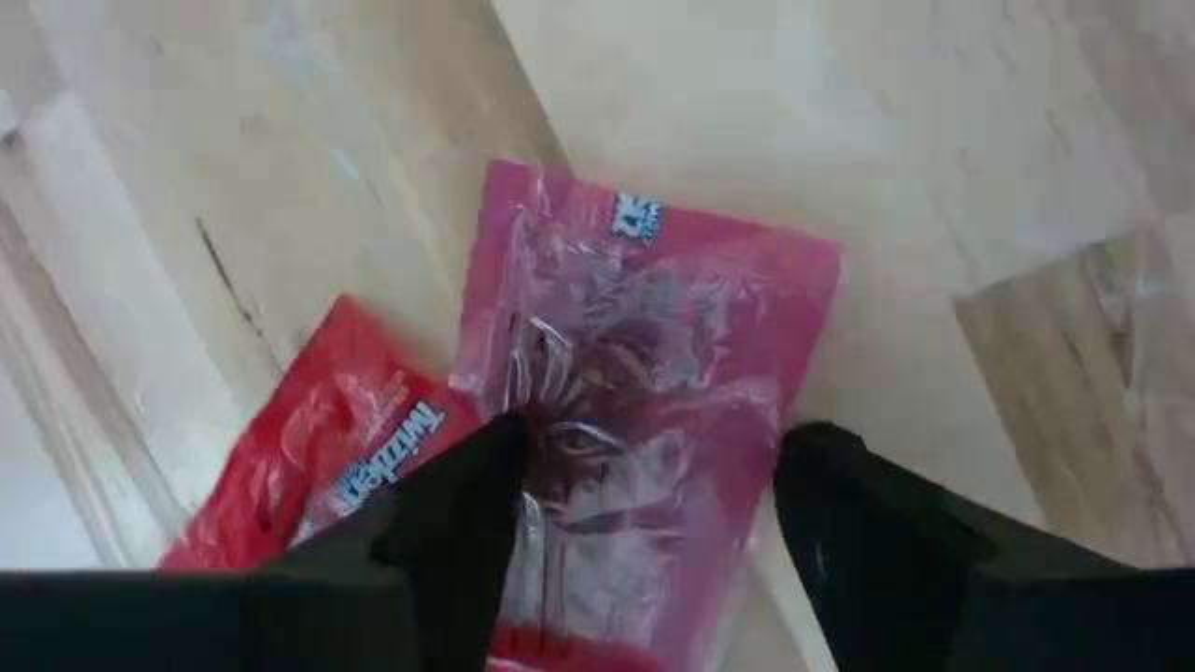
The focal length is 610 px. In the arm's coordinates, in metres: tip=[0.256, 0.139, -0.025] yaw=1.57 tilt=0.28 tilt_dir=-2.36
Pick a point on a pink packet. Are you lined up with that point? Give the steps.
Pink packet: pixel (643, 355)
Going straight down, the gripper lands at: (651, 439)
Gap right in the picture ~ 0.000 m
Gap up in the picture ~ 0.018 m
Picture right, in the arm's axes = (cos(yaw), sin(yaw)) = (cos(1.57), sin(1.57)) = (0.001, 1.000)
Picture up, in the arm's axes = (-sin(yaw), cos(yaw)) = (-1.000, 0.001)
Move = gap right * picture right + gap up * picture up = 0.000 * (0.001, 1.000) + 0.018 * (-1.000, 0.001) = (-0.018, 0.000) m
New position = tip + move = (0.256, 0.139) + (-0.018, 0.000) = (0.238, 0.139) m
Distance to move = sqrt((-0.018)**2 + 0.000**2) = 0.018 m
Lined up (within 0.02 m)? 0.018 < 0.02, so yes
